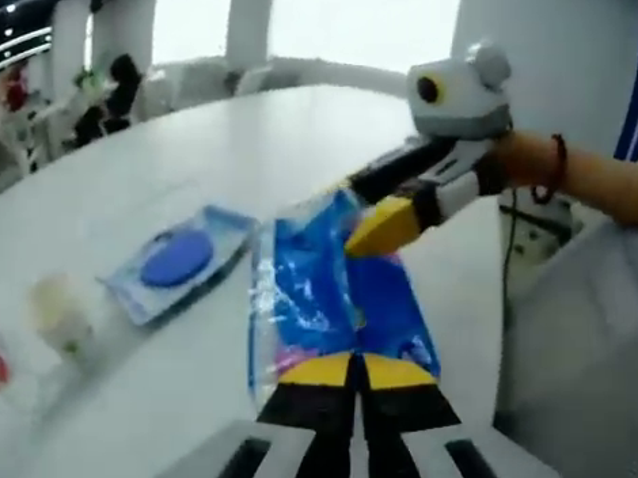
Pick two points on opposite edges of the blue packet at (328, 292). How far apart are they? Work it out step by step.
Physical span ≈ 9.3 cm
Endpoints: (251, 304), (407, 280)
Span in pixels = √((407 − 251)² + (304 − 280)²) = 158 px
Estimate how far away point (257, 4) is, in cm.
211.8
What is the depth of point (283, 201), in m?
0.46
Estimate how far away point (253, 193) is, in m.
0.47
